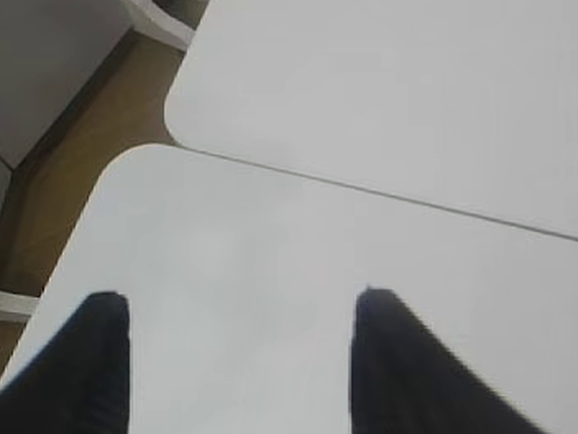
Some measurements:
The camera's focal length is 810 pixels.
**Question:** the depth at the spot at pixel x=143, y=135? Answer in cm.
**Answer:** 125.5 cm.

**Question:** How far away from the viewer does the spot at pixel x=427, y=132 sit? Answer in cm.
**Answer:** 41.5 cm.

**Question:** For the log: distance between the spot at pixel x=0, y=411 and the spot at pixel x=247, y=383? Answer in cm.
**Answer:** 29.9 cm.

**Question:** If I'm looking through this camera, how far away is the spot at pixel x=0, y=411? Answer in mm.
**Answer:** 85 mm.

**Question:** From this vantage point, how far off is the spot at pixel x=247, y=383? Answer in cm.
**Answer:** 37.8 cm.

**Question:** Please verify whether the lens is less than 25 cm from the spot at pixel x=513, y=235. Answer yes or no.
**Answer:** No.

